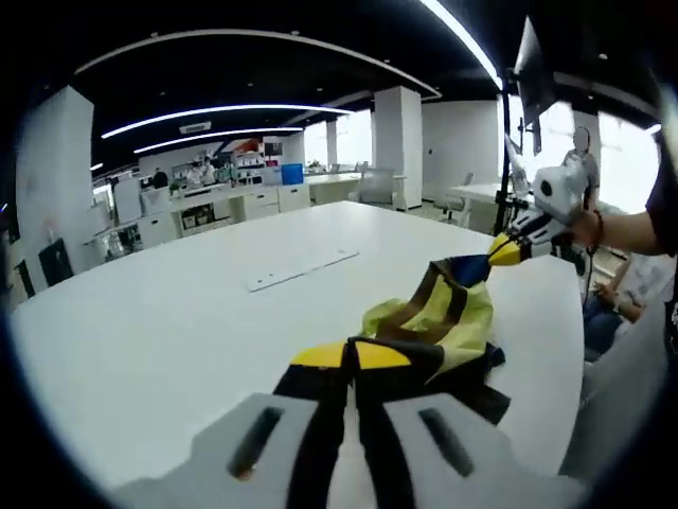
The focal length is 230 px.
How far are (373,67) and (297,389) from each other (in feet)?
15.020

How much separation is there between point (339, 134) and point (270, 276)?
6489 millimetres

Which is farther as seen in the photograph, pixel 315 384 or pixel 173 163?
pixel 173 163

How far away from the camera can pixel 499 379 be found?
20.3 centimetres

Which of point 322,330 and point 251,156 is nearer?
point 322,330

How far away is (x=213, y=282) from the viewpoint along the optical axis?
456mm

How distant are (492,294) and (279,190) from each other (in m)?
2.378

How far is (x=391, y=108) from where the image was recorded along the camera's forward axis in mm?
4002

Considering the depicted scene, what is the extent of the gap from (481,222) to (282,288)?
8.950 ft

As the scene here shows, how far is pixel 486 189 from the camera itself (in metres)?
2.358

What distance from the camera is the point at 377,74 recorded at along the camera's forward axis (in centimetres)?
342.8

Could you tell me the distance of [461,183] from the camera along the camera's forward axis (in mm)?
4431

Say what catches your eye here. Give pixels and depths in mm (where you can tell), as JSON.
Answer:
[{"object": "flat white strip", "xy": [302, 270], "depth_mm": 510}, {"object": "round white table", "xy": [159, 329]}]

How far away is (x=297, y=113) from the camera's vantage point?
19.019 ft

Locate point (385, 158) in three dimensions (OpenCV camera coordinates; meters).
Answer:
(0.823, -1.969, 4.551)

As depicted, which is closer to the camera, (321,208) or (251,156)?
(321,208)

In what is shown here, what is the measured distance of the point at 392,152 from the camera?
4343 mm

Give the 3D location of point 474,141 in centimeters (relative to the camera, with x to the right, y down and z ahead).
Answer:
(276.3, -233.7, 389.0)
